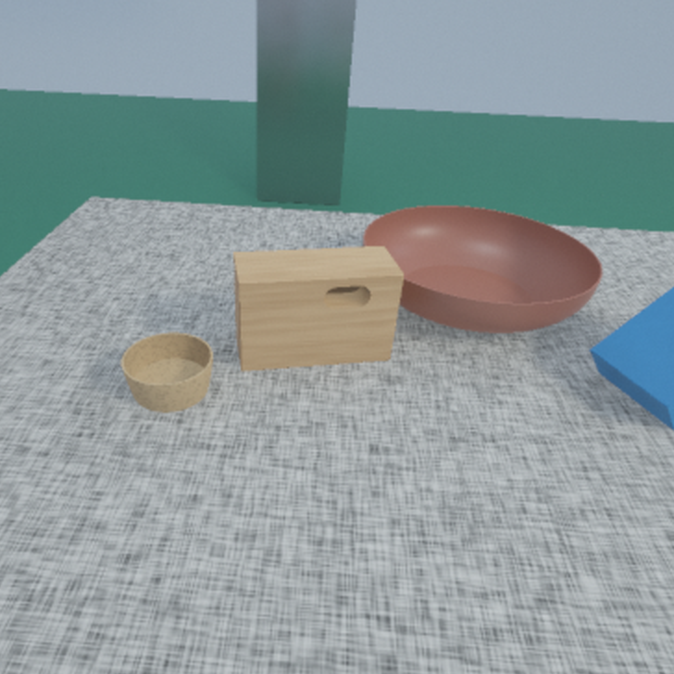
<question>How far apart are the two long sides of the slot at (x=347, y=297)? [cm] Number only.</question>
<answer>1.5</answer>
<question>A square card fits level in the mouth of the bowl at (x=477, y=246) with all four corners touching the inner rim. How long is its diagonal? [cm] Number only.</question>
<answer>16.4</answer>
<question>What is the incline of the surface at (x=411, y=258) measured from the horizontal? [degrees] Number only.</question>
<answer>30</answer>
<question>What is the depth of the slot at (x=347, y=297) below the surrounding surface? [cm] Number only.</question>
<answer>1.8</answer>
